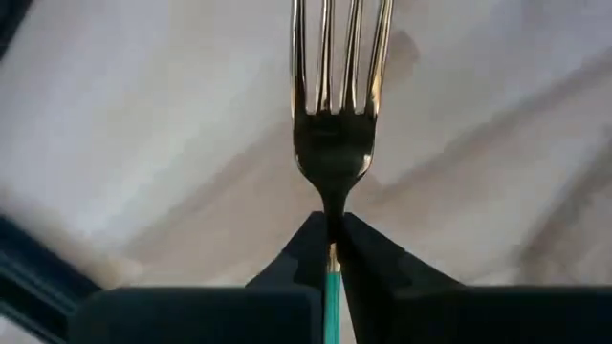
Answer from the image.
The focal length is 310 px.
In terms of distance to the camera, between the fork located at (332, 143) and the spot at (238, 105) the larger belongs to the spot at (238, 105).
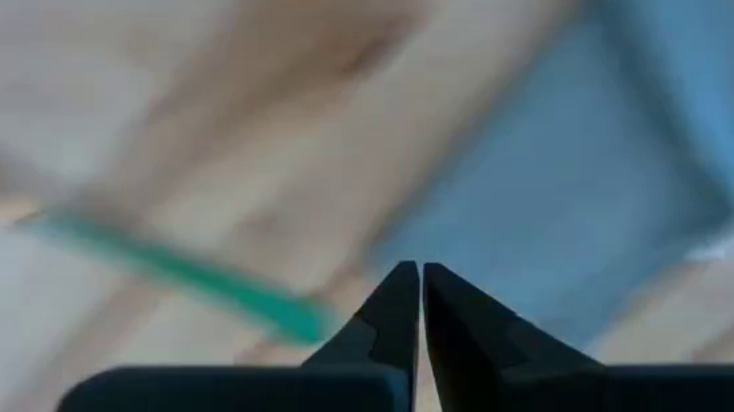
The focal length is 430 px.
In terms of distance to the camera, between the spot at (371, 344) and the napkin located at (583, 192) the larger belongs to the napkin located at (583, 192).
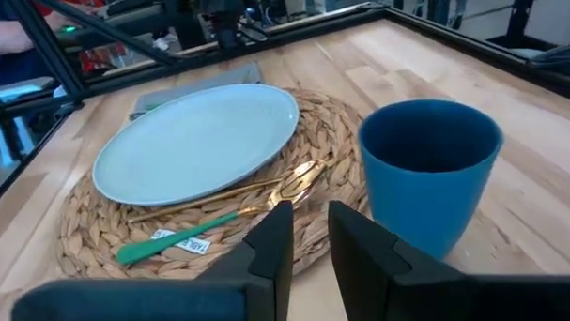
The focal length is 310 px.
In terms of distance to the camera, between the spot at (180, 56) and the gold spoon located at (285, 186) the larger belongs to the spot at (180, 56).
